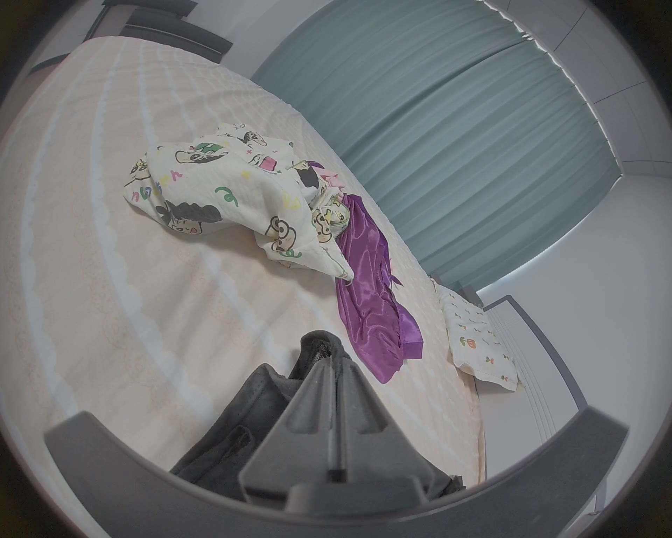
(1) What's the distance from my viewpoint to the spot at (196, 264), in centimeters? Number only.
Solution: 13.7
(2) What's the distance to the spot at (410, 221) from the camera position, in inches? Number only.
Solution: 54.7
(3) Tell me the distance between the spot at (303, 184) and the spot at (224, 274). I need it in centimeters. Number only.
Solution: 13.8
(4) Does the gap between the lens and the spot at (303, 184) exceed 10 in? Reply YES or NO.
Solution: NO
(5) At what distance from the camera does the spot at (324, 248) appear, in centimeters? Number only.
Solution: 23.1
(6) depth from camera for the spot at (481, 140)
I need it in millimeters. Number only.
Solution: 947
